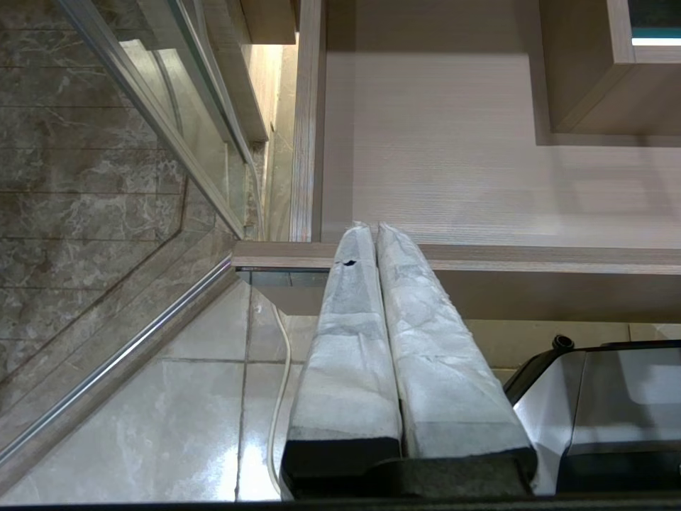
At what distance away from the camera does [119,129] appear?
29.48 inches

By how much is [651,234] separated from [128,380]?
680 millimetres

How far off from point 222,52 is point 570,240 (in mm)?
414

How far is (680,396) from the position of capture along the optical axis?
1.476 ft

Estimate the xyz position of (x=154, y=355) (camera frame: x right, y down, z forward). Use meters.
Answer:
(-0.275, 0.148, 0.665)

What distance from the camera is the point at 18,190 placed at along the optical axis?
71.7 centimetres

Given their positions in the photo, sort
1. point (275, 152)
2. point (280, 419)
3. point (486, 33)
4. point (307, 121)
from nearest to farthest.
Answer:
1. point (307, 121)
2. point (486, 33)
3. point (280, 419)
4. point (275, 152)

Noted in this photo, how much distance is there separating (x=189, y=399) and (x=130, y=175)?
36.3cm

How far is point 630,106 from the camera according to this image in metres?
0.43

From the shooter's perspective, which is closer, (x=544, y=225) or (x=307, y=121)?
(x=307, y=121)

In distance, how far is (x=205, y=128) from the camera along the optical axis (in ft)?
1.65

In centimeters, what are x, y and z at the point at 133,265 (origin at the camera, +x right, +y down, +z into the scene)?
(-31.5, 1.6, 68.8)

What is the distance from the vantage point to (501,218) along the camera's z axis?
469 millimetres

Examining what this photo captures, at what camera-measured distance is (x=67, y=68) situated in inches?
30.59

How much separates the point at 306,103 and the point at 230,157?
264 mm

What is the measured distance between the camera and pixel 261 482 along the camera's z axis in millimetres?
624

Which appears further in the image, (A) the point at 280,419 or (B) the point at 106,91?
(B) the point at 106,91

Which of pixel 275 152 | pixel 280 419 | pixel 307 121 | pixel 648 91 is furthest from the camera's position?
pixel 275 152

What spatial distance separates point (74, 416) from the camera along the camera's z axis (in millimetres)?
628

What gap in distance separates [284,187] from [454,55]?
33.7 centimetres

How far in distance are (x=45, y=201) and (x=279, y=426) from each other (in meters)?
0.51

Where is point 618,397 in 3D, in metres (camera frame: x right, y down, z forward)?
(0.270, 0.139, 0.449)

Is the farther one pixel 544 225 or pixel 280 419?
pixel 280 419
